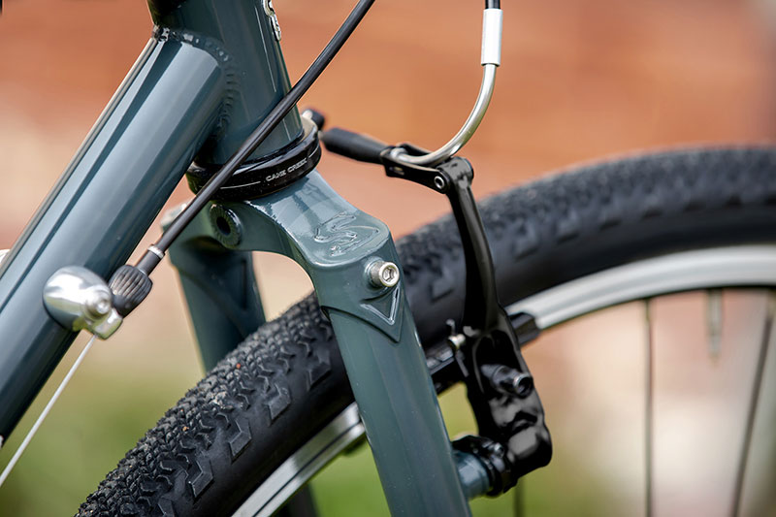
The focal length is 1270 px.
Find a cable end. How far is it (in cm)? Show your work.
Location: (492, 37)
Edge pixels: (490, 64), (493, 9)
Apparent size = √((493 - 490)² + (64 - 9)²) = 55 px
Physical size ≈ 1.7 cm
Depth = focal length · physical size / apparent size = 1270 · 1.7 / 55 = 39.3 cm
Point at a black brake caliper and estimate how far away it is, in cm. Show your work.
Location: (485, 339)
Edge pixels: (421, 150), (517, 479)
Apparent size = √((517 - 421)² + (479 - 150)²) = 343 px
Physical size ≈ 11.9 cm
Depth = focal length · physical size / apparent size = 1270 · 11.9 / 343 = 44.1 cm
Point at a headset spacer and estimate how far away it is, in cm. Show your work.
Location: (264, 170)
Edge pixels: (194, 192), (320, 150)
Apparent size = √((320 - 194)² + (192 - 150)²) = 133 px
Physical size ≈ 4.2 cm
Depth = focal length · physical size / apparent size = 1270 · 4.2 / 133 = 40.1 cm
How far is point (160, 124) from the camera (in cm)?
38.4
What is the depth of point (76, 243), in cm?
37.4
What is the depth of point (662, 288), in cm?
53.0
